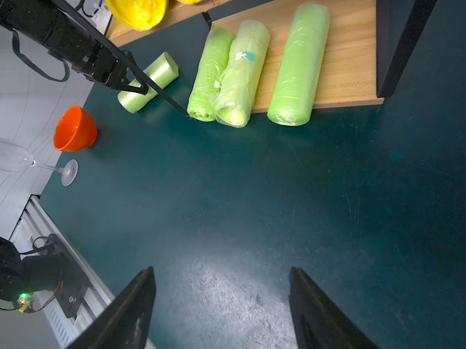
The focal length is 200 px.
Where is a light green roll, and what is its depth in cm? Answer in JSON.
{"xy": [239, 78], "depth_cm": 26.9}
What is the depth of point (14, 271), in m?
0.332
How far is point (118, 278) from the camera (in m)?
0.351
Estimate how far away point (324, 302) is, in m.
0.071
